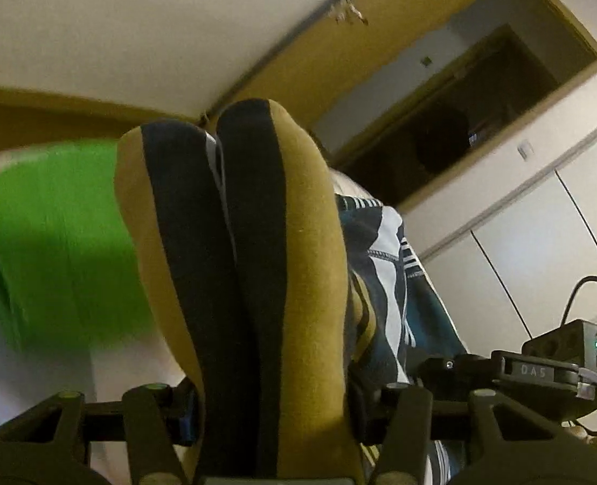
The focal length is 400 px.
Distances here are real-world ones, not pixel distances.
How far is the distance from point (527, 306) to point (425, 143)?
6.732ft

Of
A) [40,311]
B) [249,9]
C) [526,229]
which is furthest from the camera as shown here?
[526,229]

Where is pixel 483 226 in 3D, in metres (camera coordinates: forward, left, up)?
(2.200, -1.103, 0.110)

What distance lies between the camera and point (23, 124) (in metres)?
1.160

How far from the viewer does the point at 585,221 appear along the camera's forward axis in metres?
1.908

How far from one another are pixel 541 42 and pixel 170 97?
265.1cm

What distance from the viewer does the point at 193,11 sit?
1.364m

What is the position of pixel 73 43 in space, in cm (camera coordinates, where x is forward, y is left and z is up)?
(113.0, 78.9, 73.4)

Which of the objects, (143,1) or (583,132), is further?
(583,132)

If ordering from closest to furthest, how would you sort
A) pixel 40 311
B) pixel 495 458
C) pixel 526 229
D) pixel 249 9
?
pixel 495 458 < pixel 40 311 < pixel 249 9 < pixel 526 229

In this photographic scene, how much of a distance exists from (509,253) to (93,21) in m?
2.354

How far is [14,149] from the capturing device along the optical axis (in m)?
1.081

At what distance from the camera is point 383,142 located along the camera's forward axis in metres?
3.818

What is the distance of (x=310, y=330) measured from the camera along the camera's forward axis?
0.105 m

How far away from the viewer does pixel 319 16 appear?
182.4 cm

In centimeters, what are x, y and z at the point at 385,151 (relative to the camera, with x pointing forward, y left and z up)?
(381.9, -86.2, 91.1)

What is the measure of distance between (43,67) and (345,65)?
1581mm

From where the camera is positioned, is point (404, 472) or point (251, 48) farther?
point (251, 48)

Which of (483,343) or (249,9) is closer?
(249,9)

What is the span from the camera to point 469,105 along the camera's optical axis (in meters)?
3.197

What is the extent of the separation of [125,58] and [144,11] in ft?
0.779

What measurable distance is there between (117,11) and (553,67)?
2.852 metres

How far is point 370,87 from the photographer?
3.613 metres
